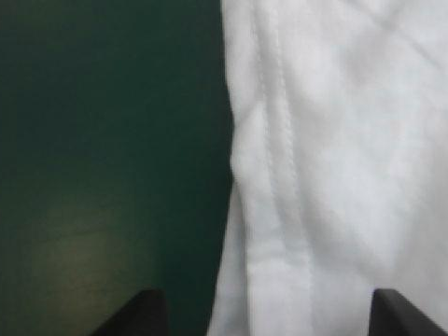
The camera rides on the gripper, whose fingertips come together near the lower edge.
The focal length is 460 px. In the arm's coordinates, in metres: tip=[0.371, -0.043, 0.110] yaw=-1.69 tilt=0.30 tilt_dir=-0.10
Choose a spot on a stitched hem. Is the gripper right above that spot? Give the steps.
Stitched hem: at (286, 159)
Where the gripper would land: (272, 310)
Gap right in the picture ≈ 0.005 m
Gap up in the picture ≈ 0.042 m
Picture right, in the arm's axes = (cos(yaw), sin(yaw)) = (cos(-1.69), sin(-1.69)) = (-0.119, -0.993)
Picture up, in the arm's axes = (-sin(yaw), cos(yaw)) = (0.993, -0.119)
Move = gap right × picture right + gap up × picture up = 0.005 × (-0.119, -0.993) + 0.042 × (0.993, -0.119) = (0.041, -0.010) m
Goal = tip + move = (0.371, -0.043) + (0.041, -0.010) = (0.412, -0.053) m
Length of the move = √(0.041² + (-0.010)²) = 0.042 m
Lined up (within 0.02 m)? 0.042 ≥ 0.02, so no
